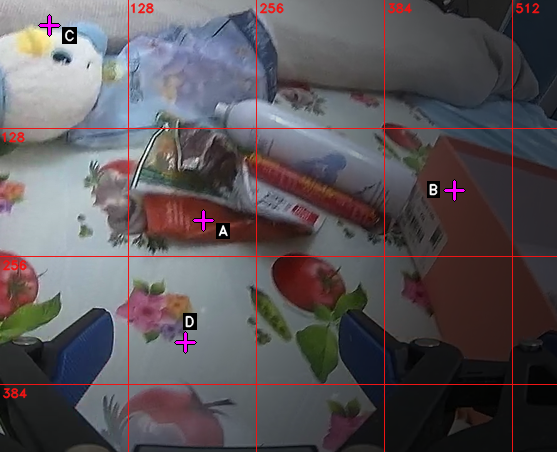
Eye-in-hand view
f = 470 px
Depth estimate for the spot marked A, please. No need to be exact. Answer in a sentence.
Relative to the camera, the spot marked A sits at a depth of 40 cm.
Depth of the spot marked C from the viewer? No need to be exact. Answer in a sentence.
The depth of the spot marked C is 50 cm.
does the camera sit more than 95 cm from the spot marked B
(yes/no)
No
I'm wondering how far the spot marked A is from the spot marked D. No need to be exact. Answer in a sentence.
A straight line from the spot marked D to the spot marked A would be 12 cm long.
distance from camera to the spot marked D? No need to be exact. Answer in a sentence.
From the viewpoint of this photo, the spot marked D is 32 cm away.
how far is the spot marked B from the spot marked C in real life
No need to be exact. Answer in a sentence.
Measured in 3D, the distance from the spot marked C to the spot marked B is 51 cm.
